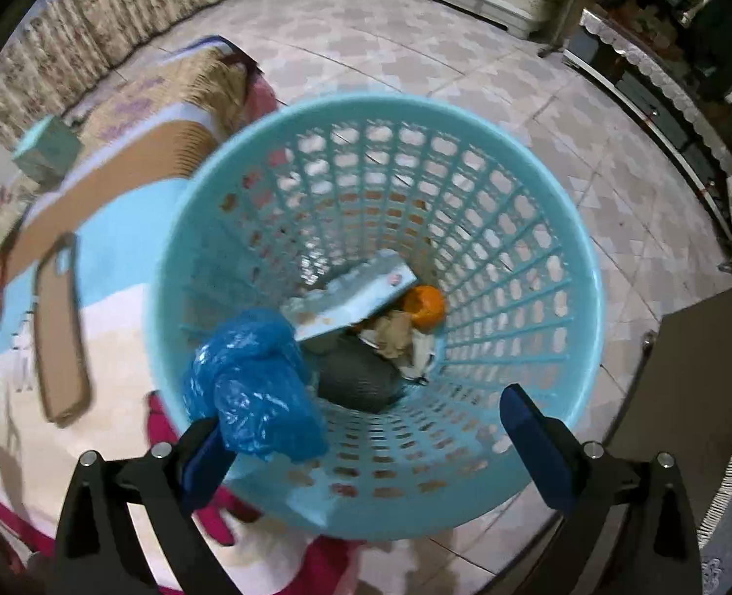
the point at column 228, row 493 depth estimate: 12 cm
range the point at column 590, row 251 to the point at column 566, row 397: 9 cm
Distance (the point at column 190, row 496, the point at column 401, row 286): 25 cm
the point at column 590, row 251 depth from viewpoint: 14 cm
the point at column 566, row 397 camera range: 13 cm
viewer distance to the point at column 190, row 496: 6 cm
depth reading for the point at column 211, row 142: 20 cm
